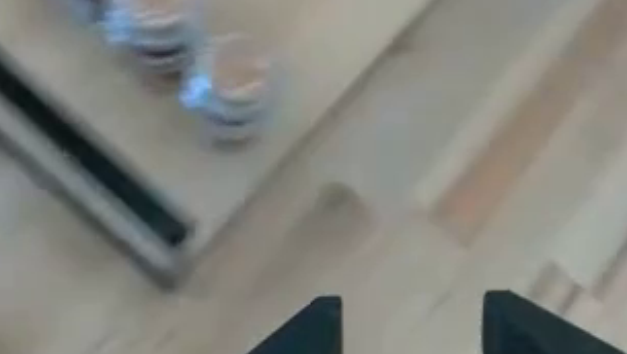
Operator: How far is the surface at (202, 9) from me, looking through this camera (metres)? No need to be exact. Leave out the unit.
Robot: 0.35
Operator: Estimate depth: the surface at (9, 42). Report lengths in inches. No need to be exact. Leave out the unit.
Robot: 13
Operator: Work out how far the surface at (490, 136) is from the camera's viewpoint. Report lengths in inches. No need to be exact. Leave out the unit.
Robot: 16
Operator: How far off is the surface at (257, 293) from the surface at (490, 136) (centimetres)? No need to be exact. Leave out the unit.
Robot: 17
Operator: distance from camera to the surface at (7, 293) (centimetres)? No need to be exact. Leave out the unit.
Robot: 34
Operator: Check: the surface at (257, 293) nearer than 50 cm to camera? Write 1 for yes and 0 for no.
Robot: 1
